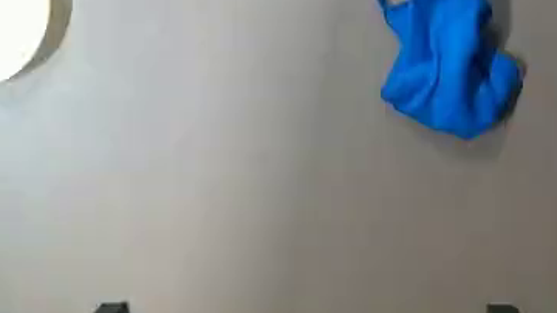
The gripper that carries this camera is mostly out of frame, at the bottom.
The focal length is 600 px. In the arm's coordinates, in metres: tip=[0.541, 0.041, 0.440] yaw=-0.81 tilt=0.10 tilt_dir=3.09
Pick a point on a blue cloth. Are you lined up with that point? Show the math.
Blue cloth: pixel (449, 50)
Where the gripper would land: (370, 74)
Offset right in the image ≈ 0.072 m
Offset up in the image ≈ 0.028 m
Image right, in the arm's axes = (cos(yaw), sin(yaw)) = (cos(-0.81), sin(-0.81)) = (0.689, -0.724)
Image up, in the arm's axes = (-sin(yaw), cos(yaw)) = (0.724, 0.689)
Move = offset right * image right + offset up * image up = 0.072 * (0.689, -0.724) + 0.028 * (0.724, 0.689) = (0.070, -0.033) m
Goal = tip + move = (0.541, 0.041) + (0.070, -0.033) = (0.611, 0.008) m
Length of the move = sqrt(0.070^2 + (-0.033)^2) = 0.077 m
Lined up (within 0.02 m)? 0.077 >= 0.02, so no
